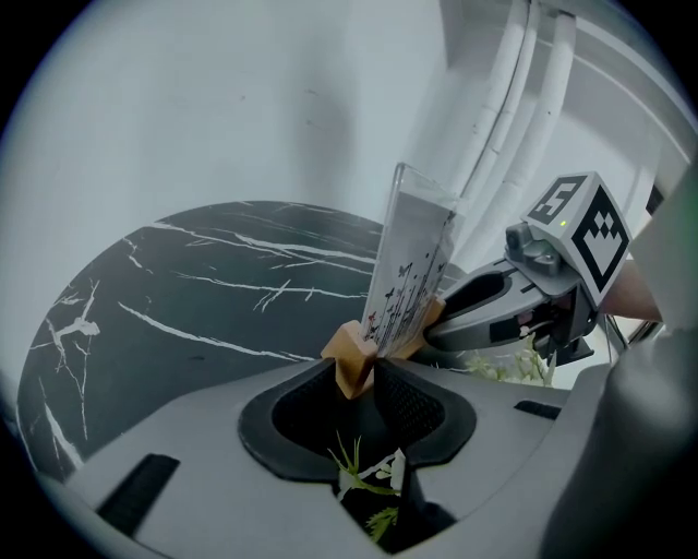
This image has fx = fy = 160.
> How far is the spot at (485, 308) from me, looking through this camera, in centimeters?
approximately 10.5 centimeters
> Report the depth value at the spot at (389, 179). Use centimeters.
approximately 66.6 centimeters
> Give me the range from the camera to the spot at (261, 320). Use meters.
approximately 0.136 meters
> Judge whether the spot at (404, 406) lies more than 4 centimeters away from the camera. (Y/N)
Y
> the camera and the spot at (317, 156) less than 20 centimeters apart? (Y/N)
N
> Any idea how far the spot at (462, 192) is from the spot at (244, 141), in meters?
approximately 0.659 meters
